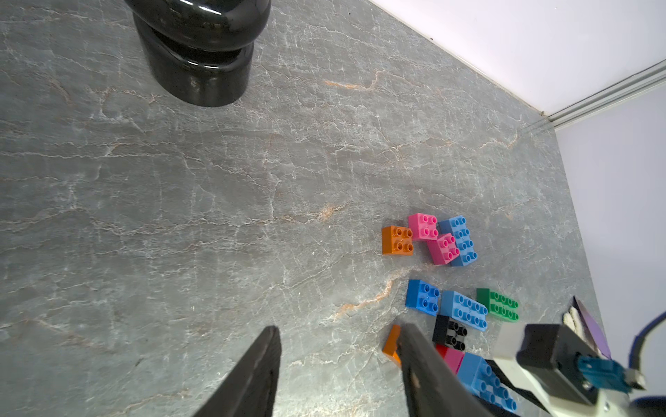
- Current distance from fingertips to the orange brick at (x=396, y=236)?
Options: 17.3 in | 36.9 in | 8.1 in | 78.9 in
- 8.1 in
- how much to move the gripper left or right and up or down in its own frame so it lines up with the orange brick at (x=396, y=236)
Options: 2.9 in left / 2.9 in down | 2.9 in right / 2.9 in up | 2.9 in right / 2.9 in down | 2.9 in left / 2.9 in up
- 2.9 in right / 2.9 in down
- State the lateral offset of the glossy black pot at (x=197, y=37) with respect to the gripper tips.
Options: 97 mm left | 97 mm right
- 97 mm left
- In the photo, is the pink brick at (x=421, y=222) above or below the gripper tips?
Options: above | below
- above
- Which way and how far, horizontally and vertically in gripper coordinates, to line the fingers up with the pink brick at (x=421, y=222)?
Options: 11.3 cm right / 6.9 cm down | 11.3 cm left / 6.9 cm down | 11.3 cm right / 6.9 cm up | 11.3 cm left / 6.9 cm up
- 11.3 cm right / 6.9 cm down
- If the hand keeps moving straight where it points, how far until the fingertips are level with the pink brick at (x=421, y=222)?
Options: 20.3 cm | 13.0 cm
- 20.3 cm
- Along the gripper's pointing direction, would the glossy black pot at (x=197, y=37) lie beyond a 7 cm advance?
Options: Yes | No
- Yes
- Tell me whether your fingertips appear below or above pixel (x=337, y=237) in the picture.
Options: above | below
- below
